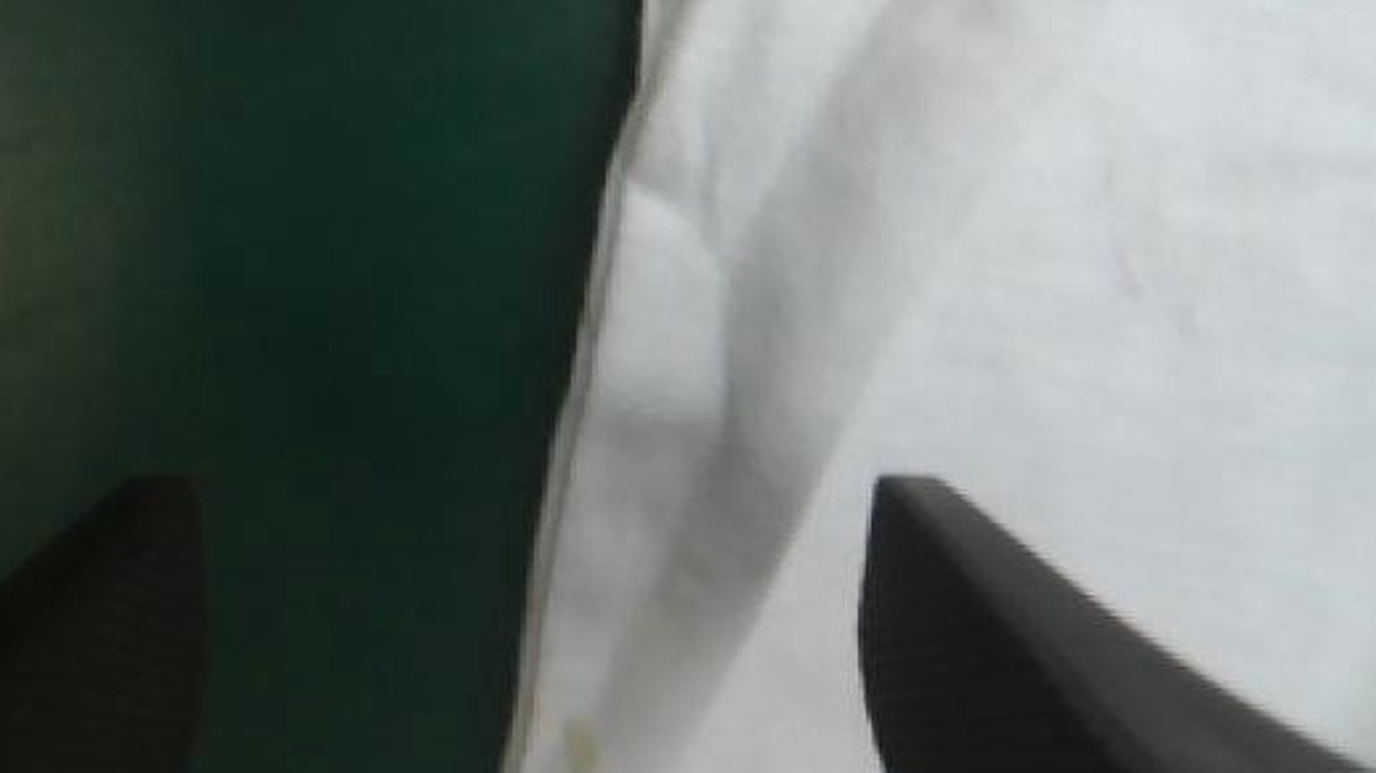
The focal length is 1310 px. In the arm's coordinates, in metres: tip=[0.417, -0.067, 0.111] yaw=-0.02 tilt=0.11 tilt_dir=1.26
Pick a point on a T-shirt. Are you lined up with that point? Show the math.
T-shirt: pixel (1018, 184)
Going straight down, the gripper lands at: (535, 433)
Offset right in the image ≈ 0.052 m
Offset up in the image ≈ 0.027 m
Image right, in the arm's axes = (cos(yaw), sin(yaw)) = (cos(-0.02), sin(-0.02)) = (1.000, -0.020)
Image up, in the arm's axes = (-sin(yaw), cos(yaw)) = (0.020, 1.000)
Move = offset right × image right + offset up × image up = 0.052 × (1.000, -0.020) + 0.027 × (0.020, 1.000) = (0.053, 0.026) m
Goal = tip + move = (0.417, -0.067) + (0.053, 0.026) = (0.470, -0.041) m
Length of the move = √(0.053² + 0.026²) = 0.059 m
Lined up (within 0.02 m)? 0.059 ≥ 0.02, so no
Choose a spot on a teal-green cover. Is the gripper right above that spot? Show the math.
Teal-green cover: pixel (94, 184)
Going straight down, the gripper lands at: (535, 433)
Offset right in the image ≈ -0.047 m
Offset up in the image ≈ 0.030 m
Image right, in the arm's axes = (cos(yaw), sin(yaw)) = (cos(-0.02), sin(-0.02)) = (1.000, -0.020)
Image up, in the arm's axes = (-sin(yaw), cos(yaw)) = (0.020, 1.000)
Move = offset right × image right + offset up × image up = -0.047 × (1.000, -0.020) + 0.030 × (0.020, 1.000) = (-0.046, 0.031) m
Goal = tip + move = (0.417, -0.067) + (-0.046, 0.031) = (0.371, -0.036) m
Length of the move = √((-0.046)² + 0.031²) = 0.055 m
Lined up (within 0.02 m)? 0.055 ≥ 0.02, so no
